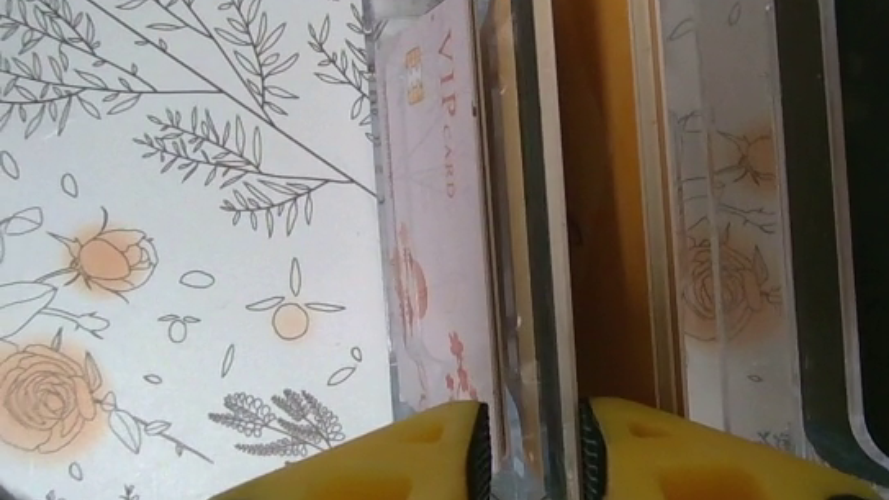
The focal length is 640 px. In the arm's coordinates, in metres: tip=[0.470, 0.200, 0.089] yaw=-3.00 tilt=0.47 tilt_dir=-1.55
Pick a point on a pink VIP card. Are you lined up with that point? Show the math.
Pink VIP card: pixel (439, 251)
Where the gripper would land: (536, 428)
Error right in the image ≈ -0.016 m
Error up in the image ≈ 0.024 m
Image right, in the arm's axes = (cos(yaw), sin(yaw)) = (cos(-3.00), sin(-3.00)) = (-0.990, -0.141)
Image up, in the arm's axes = (-sin(yaw), cos(yaw)) = (0.141, -0.990)
Move = error right * image right + error up * image up = -0.016 * (-0.990, -0.141) + 0.024 * (0.141, -0.990) = (0.019, -0.022) m
New position = tip + move = (0.470, 0.200) + (0.019, -0.022) = (0.489, 0.178) m
Length of the move = sqrt(0.019^2 + (-0.022)^2) = 0.029 m
Lined up (within 0.02 m)? 0.029 >= 0.02, so no
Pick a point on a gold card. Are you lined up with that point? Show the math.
Gold card: pixel (609, 153)
Where the gripper would land: (536, 428)
Error right in the image ≈ 0.012 m
Error up in the image ≈ 0.040 m
Image right, in the arm's axes = (cos(yaw), sin(yaw)) = (cos(-3.00), sin(-3.00)) = (-0.990, -0.141)
Image up, in the arm's axes = (-sin(yaw), cos(yaw)) = (0.141, -0.990)
Move = error right * image right + error up * image up = 0.012 * (-0.990, -0.141) + 0.040 * (0.141, -0.990) = (-0.006, -0.041) m
New position = tip + move = (0.470, 0.200) + (-0.006, -0.041) = (0.464, 0.159) m
Length of the move = sqrt((-0.006)^2 + (-0.041)^2) = 0.041 m
Lined up (within 0.02 m)? 0.041 >= 0.02, so no
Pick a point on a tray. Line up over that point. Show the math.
Tray: pixel (721, 120)
Where the gripper would land: (536, 428)
Error right in the image ≈ 0.055 m
Error up in the image ≈ 0.054 m
Image right, in the arm's axes = (cos(yaw), sin(yaw)) = (cos(-3.00), sin(-3.00)) = (-0.990, -0.141)
Image up, in the arm's axes = (-sin(yaw), cos(yaw)) = (0.141, -0.990)
Move = error right * image right + error up * image up = 0.055 * (-0.990, -0.141) + 0.054 * (0.141, -0.990) = (-0.047, -0.061) m
New position = tip + move = (0.470, 0.200) + (-0.047, -0.061) = (0.423, 0.139) m
Length of the move = sqrt((-0.047)^2 + (-0.061)^2) = 0.077 m
Lined up to begin with (within 0.02 m)? 0.077 >= 0.02, so no
